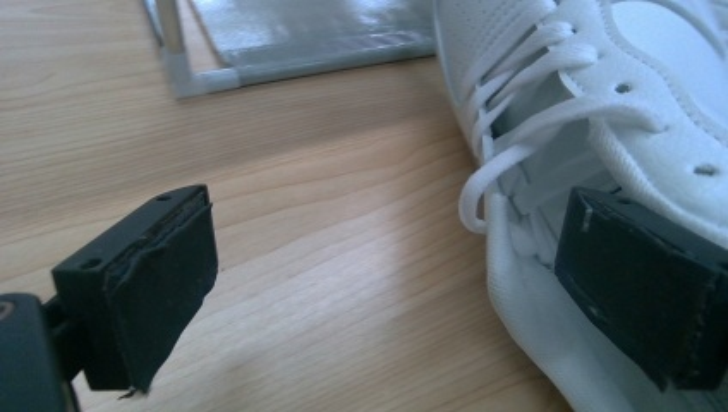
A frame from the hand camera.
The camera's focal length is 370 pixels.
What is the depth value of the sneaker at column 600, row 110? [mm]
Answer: 102 millimeters
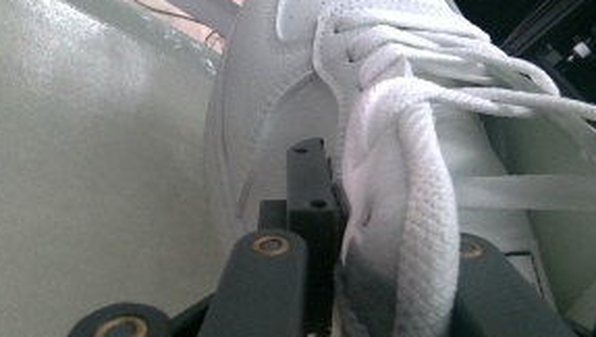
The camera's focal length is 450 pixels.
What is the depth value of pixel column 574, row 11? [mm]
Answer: 1195 millimeters
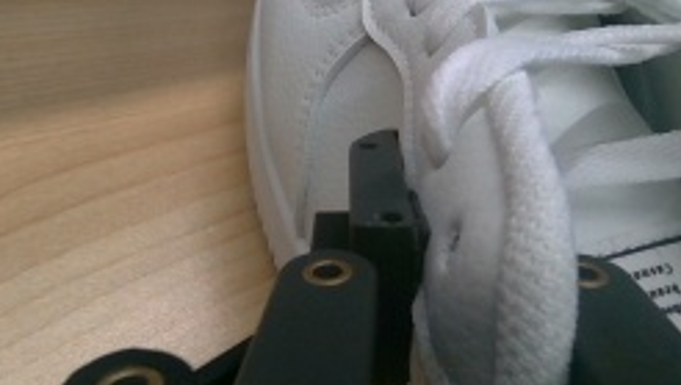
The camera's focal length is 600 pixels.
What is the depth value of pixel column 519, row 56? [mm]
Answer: 101 millimeters
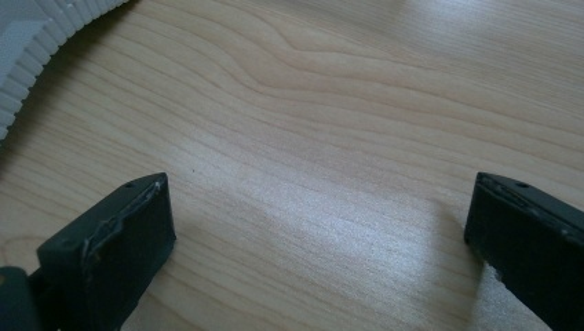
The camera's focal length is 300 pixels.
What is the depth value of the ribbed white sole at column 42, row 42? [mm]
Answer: 104 millimeters
